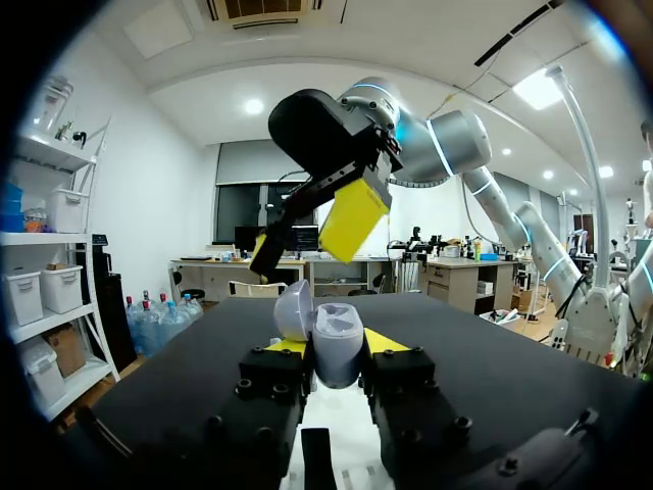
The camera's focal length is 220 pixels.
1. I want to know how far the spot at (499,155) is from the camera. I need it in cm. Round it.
254 centimetres
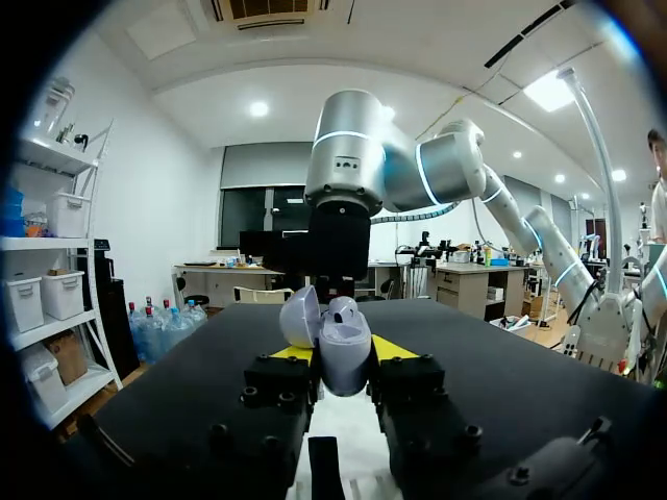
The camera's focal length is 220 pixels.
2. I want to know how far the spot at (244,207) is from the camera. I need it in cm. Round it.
293 centimetres
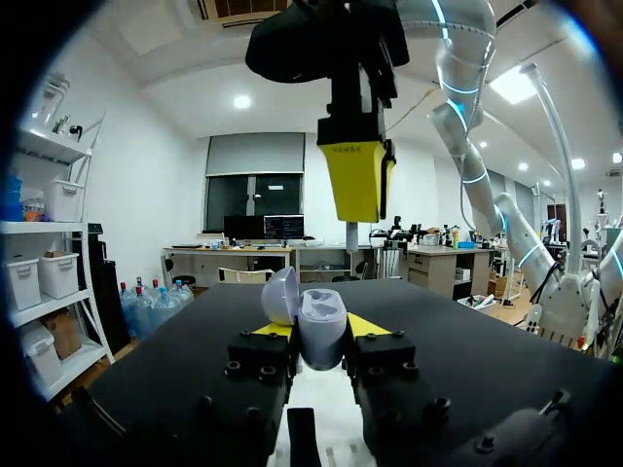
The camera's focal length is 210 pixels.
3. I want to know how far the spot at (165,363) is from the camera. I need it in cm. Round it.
18 centimetres
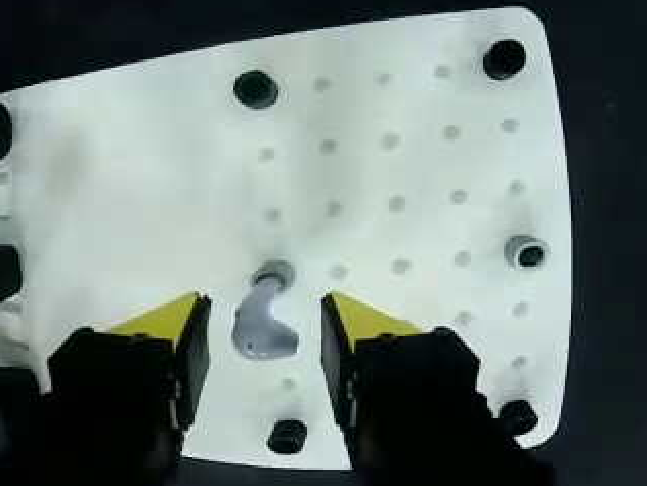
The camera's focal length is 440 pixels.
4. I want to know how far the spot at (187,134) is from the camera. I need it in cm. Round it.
14 centimetres
